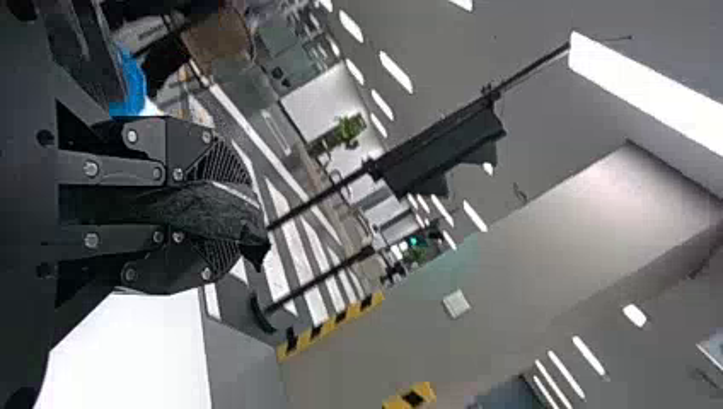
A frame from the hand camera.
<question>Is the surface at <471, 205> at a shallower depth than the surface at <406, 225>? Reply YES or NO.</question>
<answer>YES</answer>
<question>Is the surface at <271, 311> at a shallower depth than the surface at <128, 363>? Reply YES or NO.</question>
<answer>NO</answer>
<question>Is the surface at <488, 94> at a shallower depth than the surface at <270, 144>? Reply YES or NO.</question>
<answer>YES</answer>
